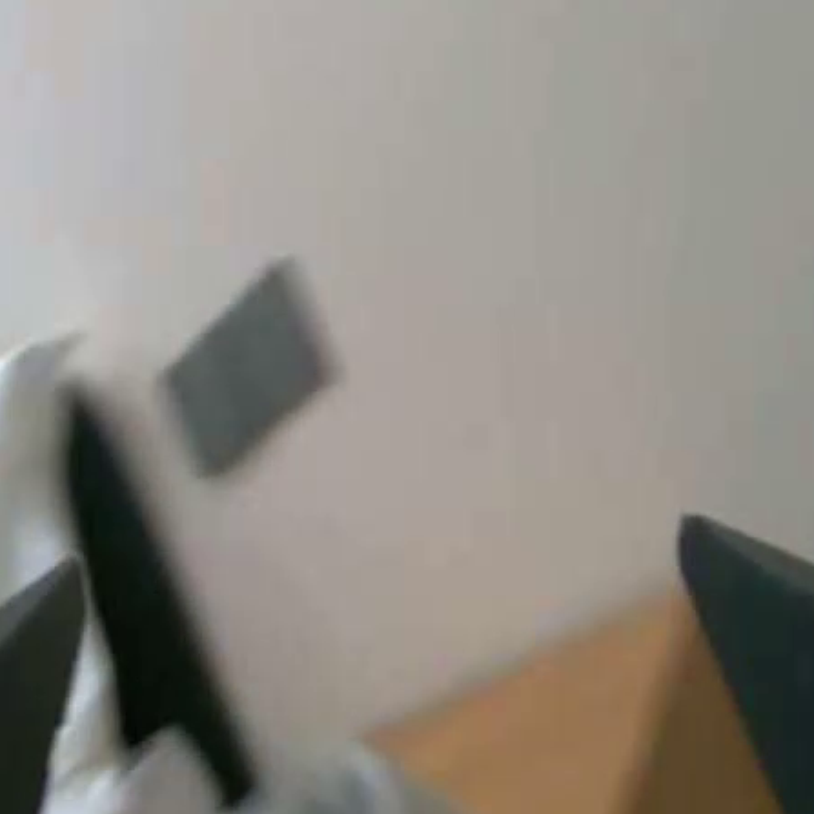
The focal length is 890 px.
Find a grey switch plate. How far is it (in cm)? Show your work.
Location: (254, 368)
Edge pixels: (184, 428), (308, 316)
Apparent span = sqrt((308 - 184)**2 + (428 - 316)**2) = 167 px
Physical span ~ 16.3 cm
Depth = focal length * physical span / apparent span = 890 * 16.3 / 167 = 86.9 cm
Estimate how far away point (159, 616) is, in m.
0.92
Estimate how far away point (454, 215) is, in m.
0.71
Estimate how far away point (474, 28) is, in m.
0.67
